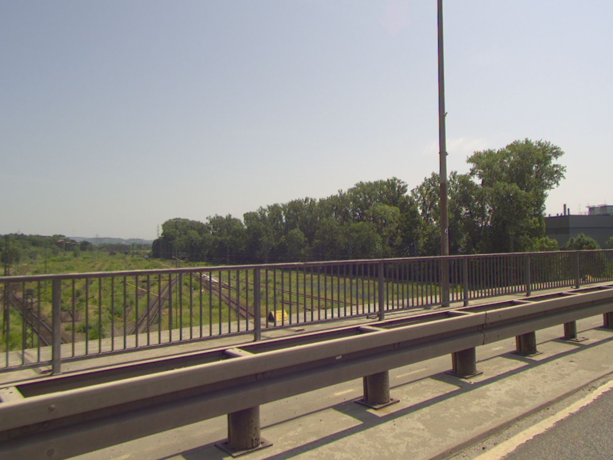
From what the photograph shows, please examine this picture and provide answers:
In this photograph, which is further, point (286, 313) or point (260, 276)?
point (286, 313)

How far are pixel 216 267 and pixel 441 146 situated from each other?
18.6 ft

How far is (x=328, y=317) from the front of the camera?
222 feet

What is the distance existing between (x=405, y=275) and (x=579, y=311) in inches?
120

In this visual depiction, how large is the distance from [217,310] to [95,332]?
21.0 m

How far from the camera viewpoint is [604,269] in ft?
44.4

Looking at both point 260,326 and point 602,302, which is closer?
point 602,302

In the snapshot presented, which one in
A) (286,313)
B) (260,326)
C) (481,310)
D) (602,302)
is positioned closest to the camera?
(602,302)

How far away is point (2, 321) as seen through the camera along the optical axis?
52.7 metres

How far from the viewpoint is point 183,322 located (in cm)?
5880

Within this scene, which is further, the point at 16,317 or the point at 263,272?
the point at 16,317

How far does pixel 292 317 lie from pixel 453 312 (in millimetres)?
60746

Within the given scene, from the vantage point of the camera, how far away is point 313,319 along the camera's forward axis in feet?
217

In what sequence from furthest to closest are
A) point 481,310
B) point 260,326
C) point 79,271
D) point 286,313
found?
1. point 286,313
2. point 260,326
3. point 481,310
4. point 79,271

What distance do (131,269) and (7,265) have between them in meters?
56.8

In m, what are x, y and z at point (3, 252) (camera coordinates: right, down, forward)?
(-32.84, 2.37, 52.98)

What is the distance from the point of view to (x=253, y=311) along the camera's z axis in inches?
3007

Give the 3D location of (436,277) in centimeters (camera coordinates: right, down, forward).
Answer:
(241, 85, 908)

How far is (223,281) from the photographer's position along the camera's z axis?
625cm

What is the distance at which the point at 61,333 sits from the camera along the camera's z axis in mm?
58367

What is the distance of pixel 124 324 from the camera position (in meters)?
64.6

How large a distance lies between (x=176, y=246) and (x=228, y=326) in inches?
464

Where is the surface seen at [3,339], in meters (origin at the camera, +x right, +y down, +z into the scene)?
(-31.67, 11.05, 51.09)
